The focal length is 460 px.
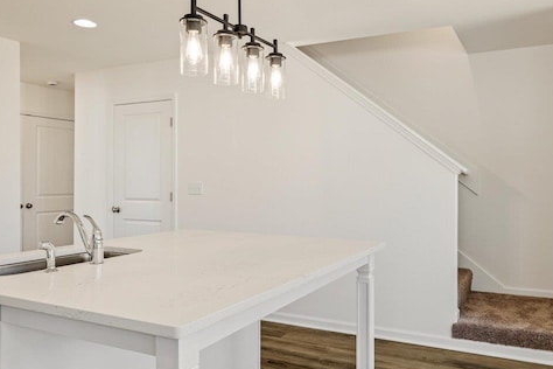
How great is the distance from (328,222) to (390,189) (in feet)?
1.91

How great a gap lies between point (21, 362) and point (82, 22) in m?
2.79

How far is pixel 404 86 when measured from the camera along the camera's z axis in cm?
435

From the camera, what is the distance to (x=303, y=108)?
385 cm

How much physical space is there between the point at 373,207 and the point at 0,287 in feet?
8.76

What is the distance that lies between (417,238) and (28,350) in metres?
2.66

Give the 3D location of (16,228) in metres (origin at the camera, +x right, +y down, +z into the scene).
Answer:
(-2.21, 0.38, 4.05)

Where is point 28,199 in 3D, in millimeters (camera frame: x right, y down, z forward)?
(-2919, 182, 5612)

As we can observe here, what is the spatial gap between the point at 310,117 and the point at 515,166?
1.89 m

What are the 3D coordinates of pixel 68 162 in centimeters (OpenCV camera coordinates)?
(-265, -27, 606)

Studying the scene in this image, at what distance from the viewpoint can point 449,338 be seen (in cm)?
318

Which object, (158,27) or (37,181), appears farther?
(37,181)

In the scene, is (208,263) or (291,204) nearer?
(208,263)

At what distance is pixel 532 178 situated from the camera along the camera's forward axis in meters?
3.86

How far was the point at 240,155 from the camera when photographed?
4.15 m

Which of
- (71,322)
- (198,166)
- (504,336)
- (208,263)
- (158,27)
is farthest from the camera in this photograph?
(198,166)

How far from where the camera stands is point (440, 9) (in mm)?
3052

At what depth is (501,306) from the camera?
353 centimetres

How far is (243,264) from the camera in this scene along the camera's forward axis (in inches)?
71.6

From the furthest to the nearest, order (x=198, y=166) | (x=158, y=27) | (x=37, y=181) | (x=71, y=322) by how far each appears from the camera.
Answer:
(x=37, y=181) > (x=198, y=166) > (x=158, y=27) > (x=71, y=322)

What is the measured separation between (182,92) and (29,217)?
8.67 ft

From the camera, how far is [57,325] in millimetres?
1287
